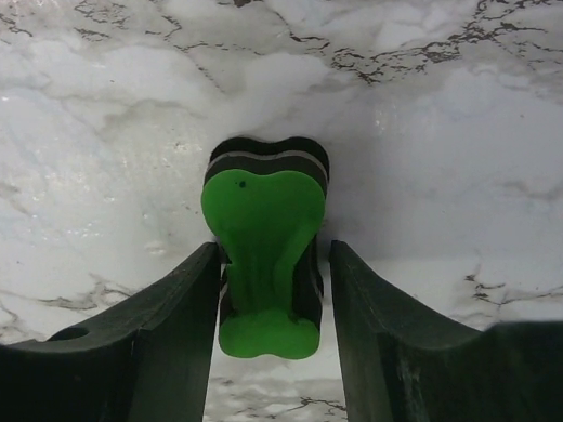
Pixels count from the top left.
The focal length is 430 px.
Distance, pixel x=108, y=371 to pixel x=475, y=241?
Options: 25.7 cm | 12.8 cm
12.8 cm
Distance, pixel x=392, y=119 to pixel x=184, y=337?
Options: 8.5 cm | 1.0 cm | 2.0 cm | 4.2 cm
8.5 cm
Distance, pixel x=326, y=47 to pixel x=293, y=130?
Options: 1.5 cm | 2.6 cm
2.6 cm
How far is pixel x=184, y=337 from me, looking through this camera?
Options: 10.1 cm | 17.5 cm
10.1 cm
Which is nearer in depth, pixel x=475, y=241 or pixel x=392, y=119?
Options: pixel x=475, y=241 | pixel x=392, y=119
pixel x=392, y=119
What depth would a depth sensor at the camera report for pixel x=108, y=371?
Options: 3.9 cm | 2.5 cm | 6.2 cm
6.2 cm
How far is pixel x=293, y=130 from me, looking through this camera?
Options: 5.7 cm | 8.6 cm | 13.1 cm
13.1 cm
